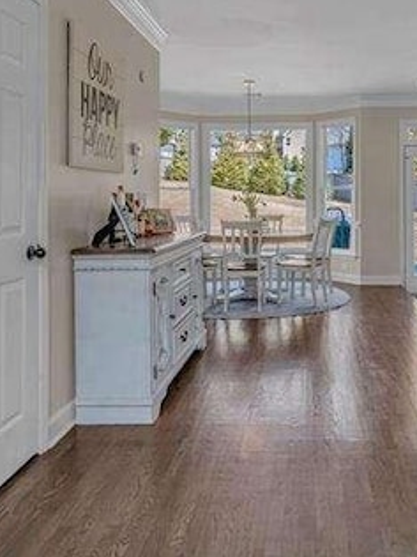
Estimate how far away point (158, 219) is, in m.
4.36
